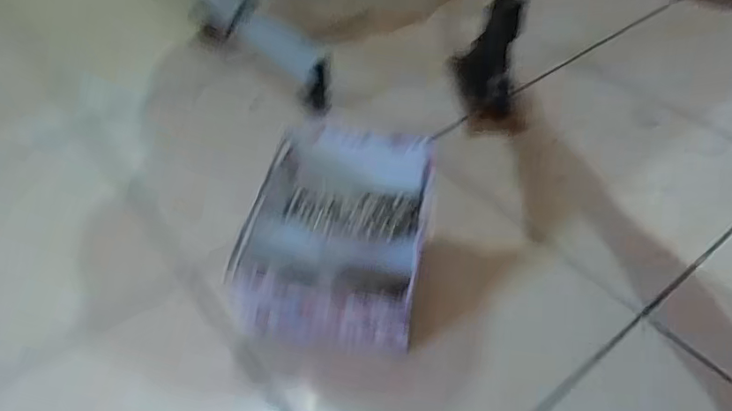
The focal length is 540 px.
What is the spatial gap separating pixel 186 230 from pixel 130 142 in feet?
0.686

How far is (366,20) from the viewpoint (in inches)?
55.08

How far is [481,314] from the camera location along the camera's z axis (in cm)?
66.0

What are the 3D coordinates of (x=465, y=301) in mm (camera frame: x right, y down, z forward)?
(124, 119, 668)

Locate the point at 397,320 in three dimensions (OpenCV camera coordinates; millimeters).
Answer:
(36, 134, 622)

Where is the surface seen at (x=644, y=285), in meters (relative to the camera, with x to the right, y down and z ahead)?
(0.354, 0.102, 0.681)

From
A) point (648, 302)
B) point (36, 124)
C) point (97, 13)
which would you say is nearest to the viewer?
point (648, 302)

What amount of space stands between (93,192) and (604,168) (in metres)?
0.854

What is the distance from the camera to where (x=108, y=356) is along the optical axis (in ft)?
2.203

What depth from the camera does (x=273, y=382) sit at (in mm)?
587

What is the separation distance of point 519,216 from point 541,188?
7.1 centimetres

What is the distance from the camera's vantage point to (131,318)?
0.699 meters

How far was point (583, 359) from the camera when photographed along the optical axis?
2.036ft

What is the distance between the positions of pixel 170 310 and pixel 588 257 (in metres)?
0.560

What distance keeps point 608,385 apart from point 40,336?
2.270 feet

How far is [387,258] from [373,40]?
2.858ft

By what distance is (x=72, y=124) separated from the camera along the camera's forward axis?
3.191ft

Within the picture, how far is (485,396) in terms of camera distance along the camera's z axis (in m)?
0.584

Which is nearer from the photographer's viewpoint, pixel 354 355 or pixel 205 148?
pixel 354 355

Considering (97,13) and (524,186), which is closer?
(524,186)

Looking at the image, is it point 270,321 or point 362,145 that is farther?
point 362,145

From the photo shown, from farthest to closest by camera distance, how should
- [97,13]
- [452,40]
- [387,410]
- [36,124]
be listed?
[97,13], [452,40], [36,124], [387,410]

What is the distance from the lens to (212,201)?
3.237 ft
